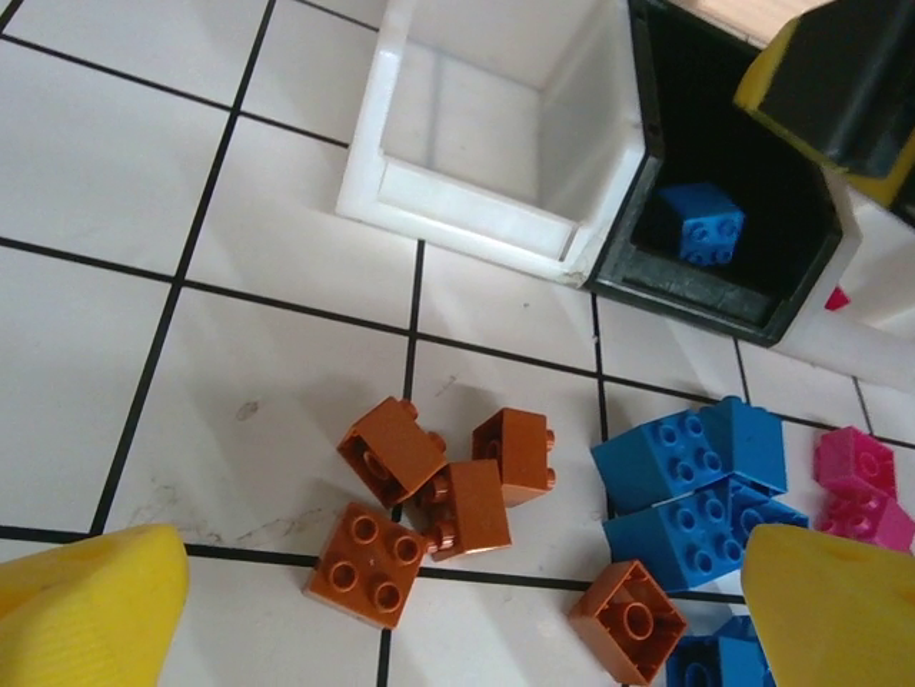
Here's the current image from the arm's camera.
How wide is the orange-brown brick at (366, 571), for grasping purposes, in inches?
1.2

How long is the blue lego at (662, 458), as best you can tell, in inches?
1.9

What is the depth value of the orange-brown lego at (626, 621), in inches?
8.7

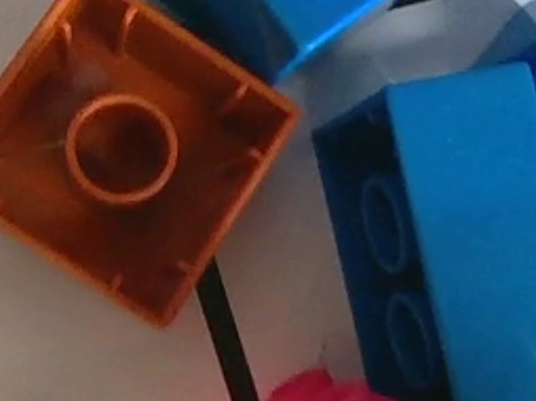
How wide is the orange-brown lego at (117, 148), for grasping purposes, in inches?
1.2

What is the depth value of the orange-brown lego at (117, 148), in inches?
4.2

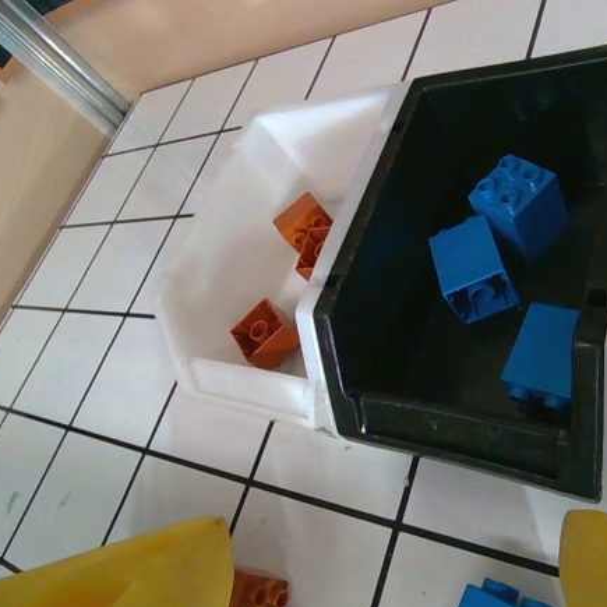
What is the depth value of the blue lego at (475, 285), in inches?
10.6

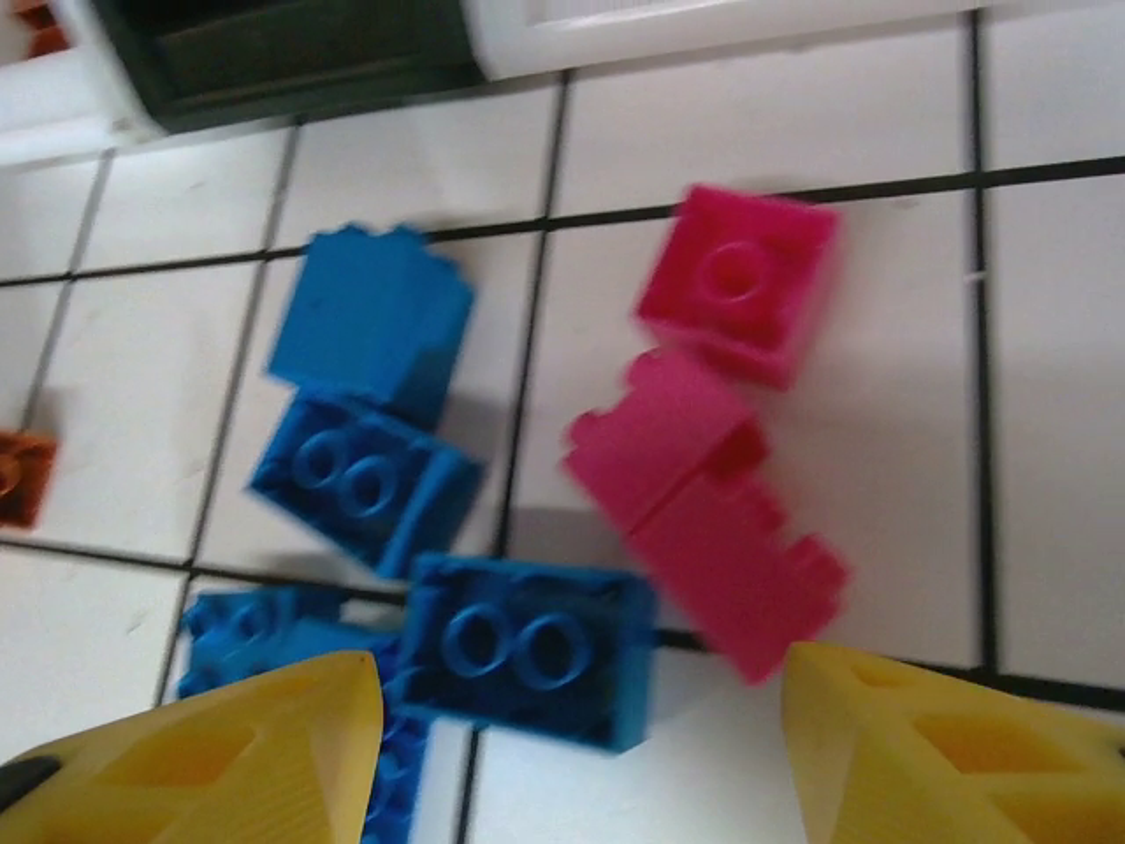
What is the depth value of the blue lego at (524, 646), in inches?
5.2

